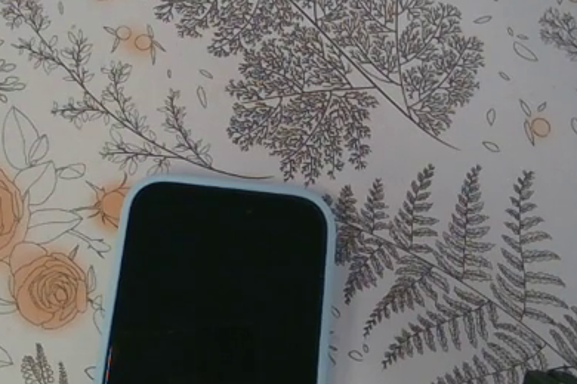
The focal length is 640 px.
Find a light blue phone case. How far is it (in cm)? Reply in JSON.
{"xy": [228, 183], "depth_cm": 22.8}
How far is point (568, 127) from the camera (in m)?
0.24
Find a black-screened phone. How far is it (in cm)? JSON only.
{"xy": [216, 333], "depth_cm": 21.4}
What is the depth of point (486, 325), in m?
0.23
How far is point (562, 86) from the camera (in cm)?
24.8
